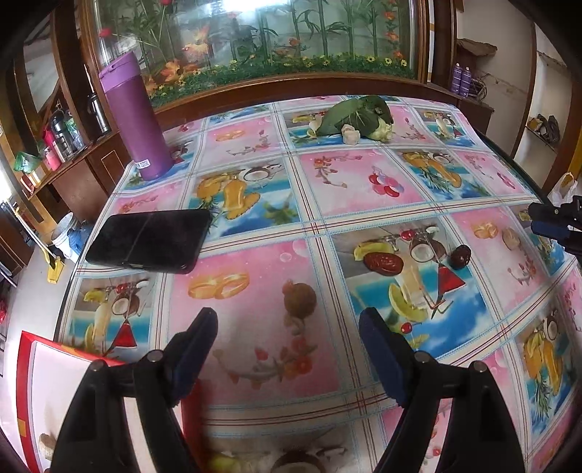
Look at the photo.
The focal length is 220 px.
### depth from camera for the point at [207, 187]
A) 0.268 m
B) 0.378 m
A

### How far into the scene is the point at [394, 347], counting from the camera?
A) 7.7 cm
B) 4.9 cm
A

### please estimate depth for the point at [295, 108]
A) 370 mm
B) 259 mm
A

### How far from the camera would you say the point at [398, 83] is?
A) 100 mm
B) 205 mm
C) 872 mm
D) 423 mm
C

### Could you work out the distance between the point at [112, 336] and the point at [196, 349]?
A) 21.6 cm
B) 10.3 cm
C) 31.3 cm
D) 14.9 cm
D

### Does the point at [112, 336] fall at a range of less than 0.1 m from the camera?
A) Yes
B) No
B

